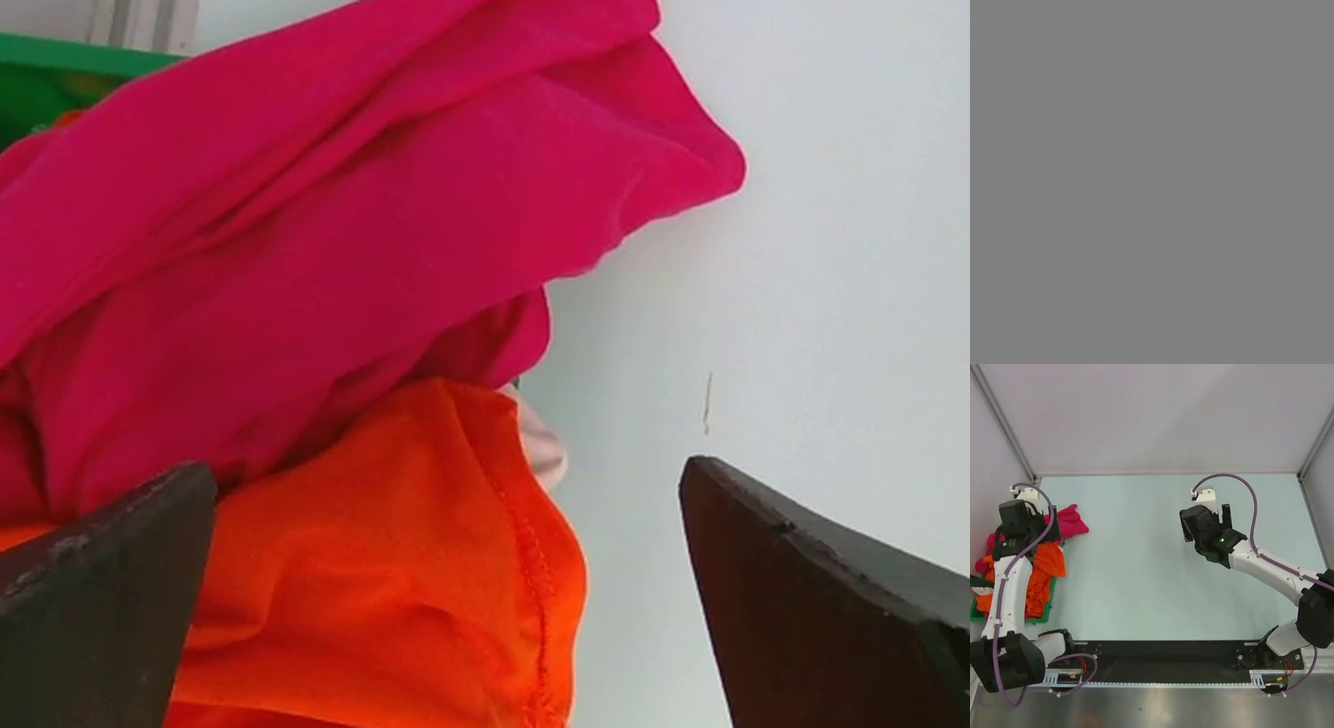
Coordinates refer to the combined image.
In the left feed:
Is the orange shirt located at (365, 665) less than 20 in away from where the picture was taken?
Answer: yes
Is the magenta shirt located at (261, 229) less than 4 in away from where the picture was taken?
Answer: no
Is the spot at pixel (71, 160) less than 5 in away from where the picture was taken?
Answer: no
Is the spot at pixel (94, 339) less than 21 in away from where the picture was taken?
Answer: yes
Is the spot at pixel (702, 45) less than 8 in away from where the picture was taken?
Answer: no
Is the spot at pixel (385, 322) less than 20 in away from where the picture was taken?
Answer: yes
